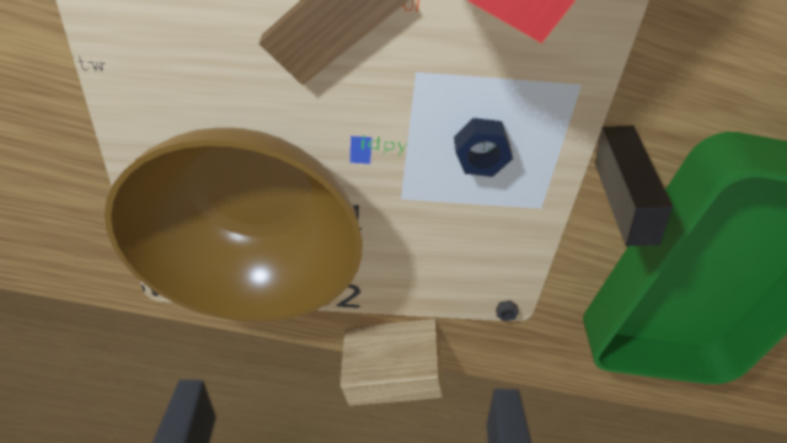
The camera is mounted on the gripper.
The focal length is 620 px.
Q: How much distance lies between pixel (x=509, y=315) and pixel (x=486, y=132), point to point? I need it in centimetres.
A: 15.3 cm
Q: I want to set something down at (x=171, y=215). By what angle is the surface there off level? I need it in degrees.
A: 45 degrees
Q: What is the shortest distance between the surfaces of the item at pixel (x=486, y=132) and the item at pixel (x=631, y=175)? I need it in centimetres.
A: 4.5 cm
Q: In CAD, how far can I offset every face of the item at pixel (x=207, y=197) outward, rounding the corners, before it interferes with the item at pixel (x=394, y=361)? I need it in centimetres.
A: 7.0 cm
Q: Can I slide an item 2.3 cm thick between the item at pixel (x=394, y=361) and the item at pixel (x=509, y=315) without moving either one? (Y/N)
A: Y
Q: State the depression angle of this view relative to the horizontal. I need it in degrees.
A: 47 degrees
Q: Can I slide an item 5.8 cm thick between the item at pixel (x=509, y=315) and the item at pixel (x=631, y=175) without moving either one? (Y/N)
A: Y
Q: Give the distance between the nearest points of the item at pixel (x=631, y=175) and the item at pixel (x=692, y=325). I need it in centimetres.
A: 3.0 cm
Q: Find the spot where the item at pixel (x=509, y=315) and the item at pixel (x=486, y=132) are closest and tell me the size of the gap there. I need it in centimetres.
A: 11.5 cm
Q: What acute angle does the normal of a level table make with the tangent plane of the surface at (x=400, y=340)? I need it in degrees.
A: 0 degrees
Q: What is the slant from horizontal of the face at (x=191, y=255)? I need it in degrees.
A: 54 degrees
